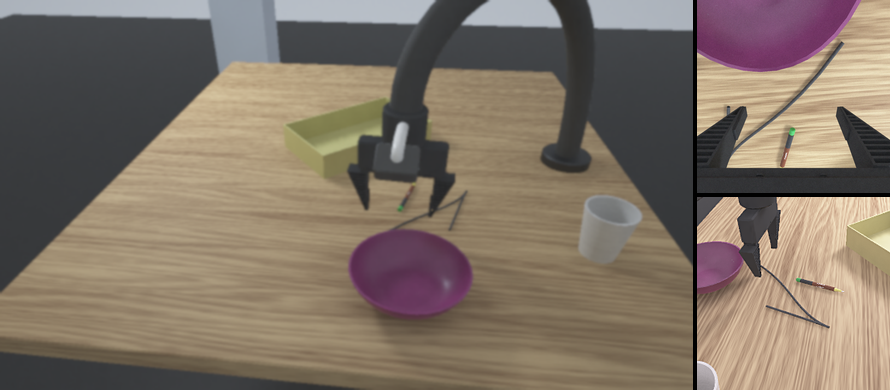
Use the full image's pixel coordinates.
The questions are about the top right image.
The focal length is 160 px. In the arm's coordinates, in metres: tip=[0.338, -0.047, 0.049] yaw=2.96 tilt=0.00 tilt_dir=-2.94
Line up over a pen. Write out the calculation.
Pen: at (787, 147)
Spot straight below the gripper: (791, 91)
Gap right in the image ≈ -0.006 m
Gap up in the image ≈ -0.089 m
Image right, in the arm's axes = (cos(yaw), sin(yaw)) = (cos(2.96), sin(2.96)) = (-0.984, 0.181)
Image up, in the arm's axes = (-sin(yaw), cos(yaw)) = (-0.181, -0.984)
Move = gap right × image right + gap up × image up = -0.006 × (-0.984, 0.181) + (-0.089) × (-0.181, -0.984) = (0.022, 0.086) m
Goal = tip + move = (0.338, -0.047) + (0.022, 0.086) = (0.360, 0.039) m
Length of the move = √(0.022² + 0.086²) = 0.089 m
Lined up before the move (within 0.02 m)? 0.089 ≥ 0.02, so no
